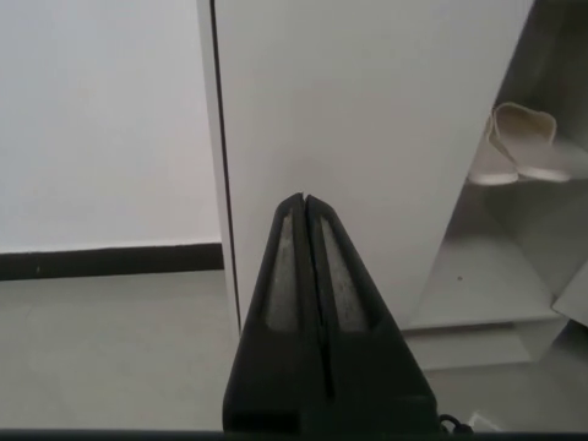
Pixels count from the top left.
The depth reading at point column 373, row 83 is 0.370 metres.
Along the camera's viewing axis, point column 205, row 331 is 0.793 metres out.
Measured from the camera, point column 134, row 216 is 0.805 metres away.
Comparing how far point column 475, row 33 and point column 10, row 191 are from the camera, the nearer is point column 475, row 33.
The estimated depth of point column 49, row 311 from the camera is 0.806 metres.
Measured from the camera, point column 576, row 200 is 0.661 metres away.
